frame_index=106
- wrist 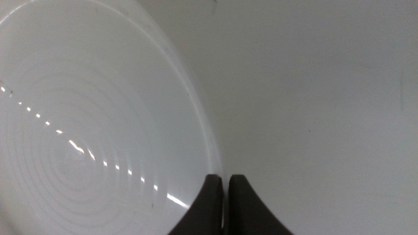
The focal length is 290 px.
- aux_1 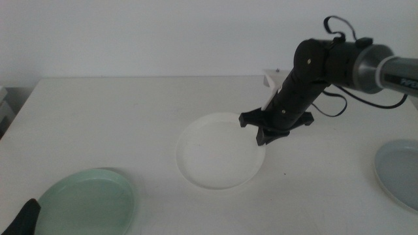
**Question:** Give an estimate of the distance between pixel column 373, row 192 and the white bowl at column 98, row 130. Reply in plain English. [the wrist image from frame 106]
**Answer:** A straight line from pixel column 373, row 192 to the white bowl at column 98, row 130 would be 14.5 centimeters long.

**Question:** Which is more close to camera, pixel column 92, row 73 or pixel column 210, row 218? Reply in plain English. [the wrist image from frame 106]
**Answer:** Comparing pixel column 92, row 73 and pixel column 210, row 218, the smaller distance from the camera belongs to pixel column 210, row 218.

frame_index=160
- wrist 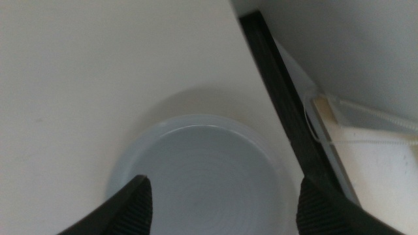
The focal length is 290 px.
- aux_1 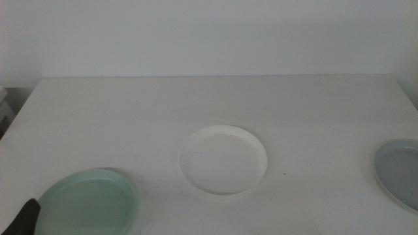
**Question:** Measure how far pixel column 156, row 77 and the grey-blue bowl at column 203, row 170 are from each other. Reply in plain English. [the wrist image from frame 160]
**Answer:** The Euclidean distance from pixel column 156, row 77 to the grey-blue bowl at column 203, row 170 measures 10.5 centimeters.

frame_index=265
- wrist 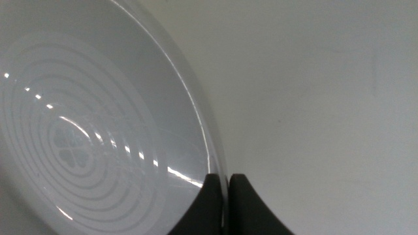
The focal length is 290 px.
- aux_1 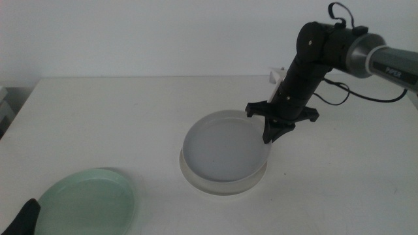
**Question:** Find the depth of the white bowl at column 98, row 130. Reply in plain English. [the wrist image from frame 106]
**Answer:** From where the picture was taken, the white bowl at column 98, row 130 is about 14.7 centimeters away.

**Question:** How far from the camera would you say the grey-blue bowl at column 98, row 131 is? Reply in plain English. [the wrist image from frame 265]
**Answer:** The grey-blue bowl at column 98, row 131 sits 18.9 centimeters from the camera.

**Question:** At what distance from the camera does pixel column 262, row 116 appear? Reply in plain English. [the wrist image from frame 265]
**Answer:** Measured from the camera, pixel column 262, row 116 is 16.0 centimeters away.

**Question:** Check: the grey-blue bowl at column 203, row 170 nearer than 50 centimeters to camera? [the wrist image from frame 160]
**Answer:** Yes

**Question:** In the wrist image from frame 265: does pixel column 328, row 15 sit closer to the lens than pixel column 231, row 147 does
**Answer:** Yes

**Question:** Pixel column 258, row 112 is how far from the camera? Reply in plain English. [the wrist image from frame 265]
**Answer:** The camera sees pixel column 258, row 112 at a depth of 16.0 centimeters.

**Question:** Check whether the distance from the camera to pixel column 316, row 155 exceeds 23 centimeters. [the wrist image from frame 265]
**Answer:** No

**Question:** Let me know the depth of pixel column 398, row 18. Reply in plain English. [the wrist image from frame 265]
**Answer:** Looking through the camera, pixel column 398, row 18 is about 12.9 centimeters away.

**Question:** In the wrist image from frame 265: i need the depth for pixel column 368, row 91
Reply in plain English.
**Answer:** The estimated depth of pixel column 368, row 91 from the camera is 14.2 centimeters.

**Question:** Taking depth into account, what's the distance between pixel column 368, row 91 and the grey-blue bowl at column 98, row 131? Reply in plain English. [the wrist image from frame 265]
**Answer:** The real-world distance between pixel column 368, row 91 and the grey-blue bowl at column 98, row 131 is approximately 15.6 centimeters.

